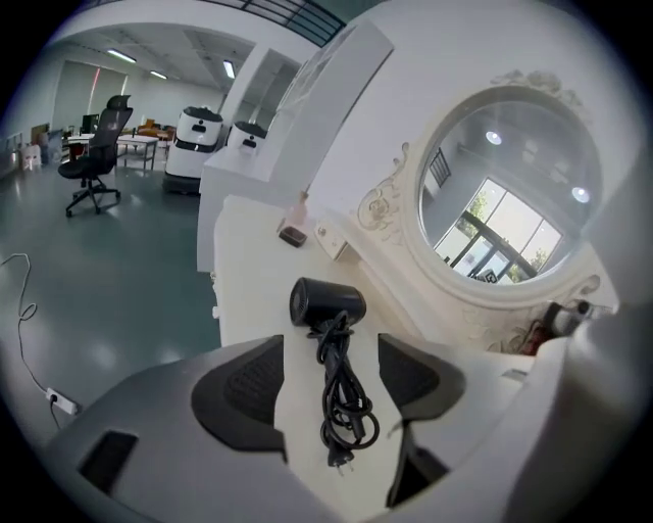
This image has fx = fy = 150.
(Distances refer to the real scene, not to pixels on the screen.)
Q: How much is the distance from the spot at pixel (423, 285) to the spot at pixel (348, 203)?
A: 0.436 m
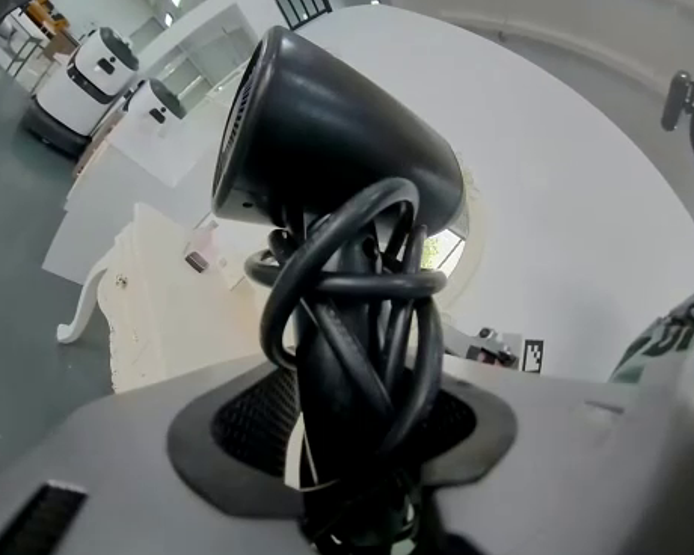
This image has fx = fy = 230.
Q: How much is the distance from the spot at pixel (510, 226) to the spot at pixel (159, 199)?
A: 1.428 m
